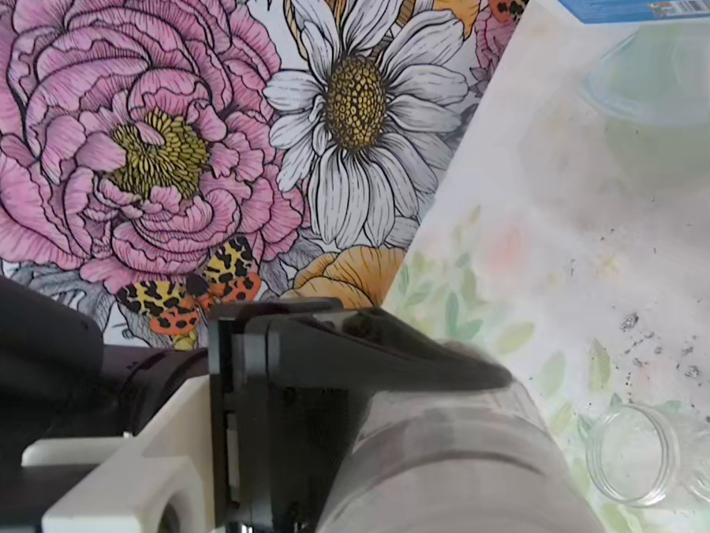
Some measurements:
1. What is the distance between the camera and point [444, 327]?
62.2 cm from the camera.
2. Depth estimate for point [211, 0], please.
59.5 cm or so.
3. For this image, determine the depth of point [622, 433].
38.0 cm.
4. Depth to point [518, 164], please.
57.9 cm from the camera.
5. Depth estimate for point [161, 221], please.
It's about 66.0 cm away.
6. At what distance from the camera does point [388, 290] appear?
About 77.6 cm.
